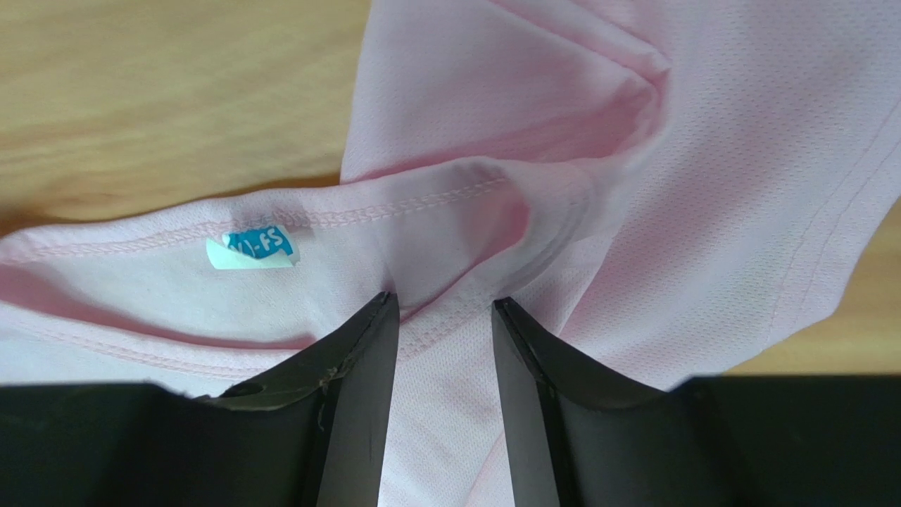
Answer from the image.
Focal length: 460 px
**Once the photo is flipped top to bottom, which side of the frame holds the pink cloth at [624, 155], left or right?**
Right.

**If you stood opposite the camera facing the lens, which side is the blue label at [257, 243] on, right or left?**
Right.

